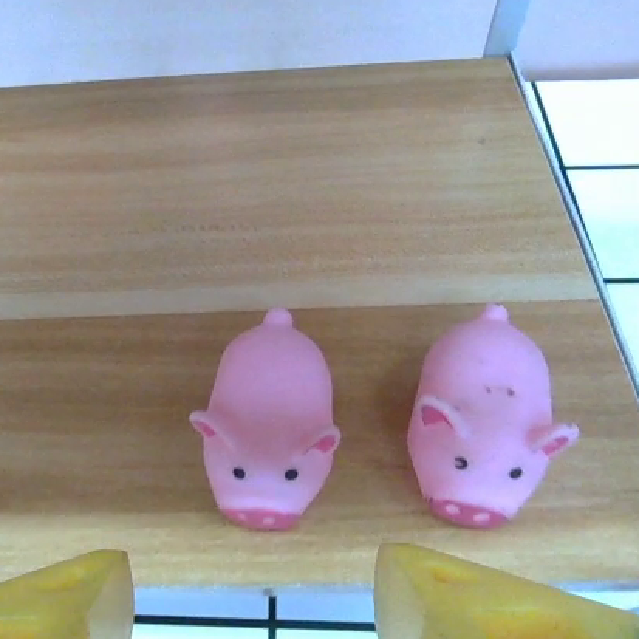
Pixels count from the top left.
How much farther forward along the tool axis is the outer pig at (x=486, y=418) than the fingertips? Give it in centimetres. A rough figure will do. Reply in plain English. 4 cm in the pointing direction.
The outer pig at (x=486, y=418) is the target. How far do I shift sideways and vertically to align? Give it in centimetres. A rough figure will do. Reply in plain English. 5 cm to the right and 0 cm up, roughly.
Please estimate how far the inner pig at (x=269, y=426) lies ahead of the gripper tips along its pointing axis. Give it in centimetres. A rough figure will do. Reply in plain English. The inner pig at (x=269, y=426): 4 cm.
